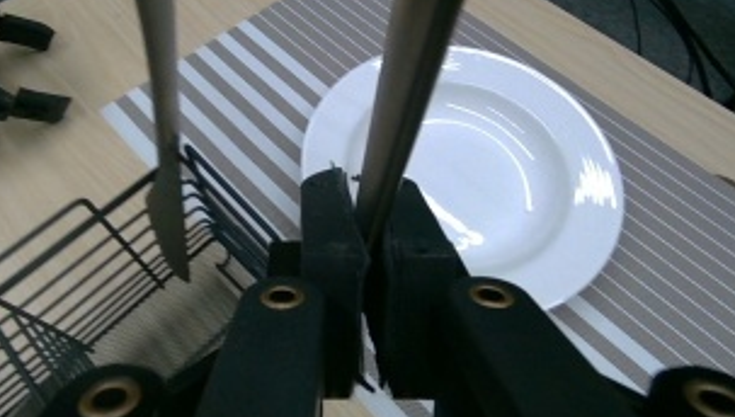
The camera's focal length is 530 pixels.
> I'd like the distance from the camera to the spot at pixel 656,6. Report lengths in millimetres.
1412
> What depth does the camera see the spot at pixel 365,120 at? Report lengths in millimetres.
381
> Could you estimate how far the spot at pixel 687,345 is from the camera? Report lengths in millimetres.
357
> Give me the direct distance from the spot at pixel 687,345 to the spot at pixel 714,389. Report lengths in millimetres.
341
